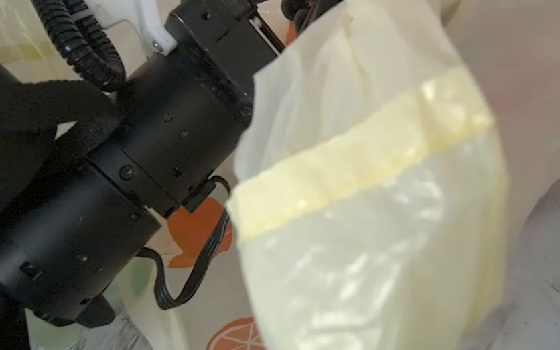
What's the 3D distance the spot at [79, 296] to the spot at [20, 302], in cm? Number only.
2
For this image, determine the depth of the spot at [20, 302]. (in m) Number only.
0.18
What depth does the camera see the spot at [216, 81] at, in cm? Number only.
18
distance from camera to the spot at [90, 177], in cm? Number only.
18
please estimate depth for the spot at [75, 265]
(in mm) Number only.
184
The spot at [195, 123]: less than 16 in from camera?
Yes
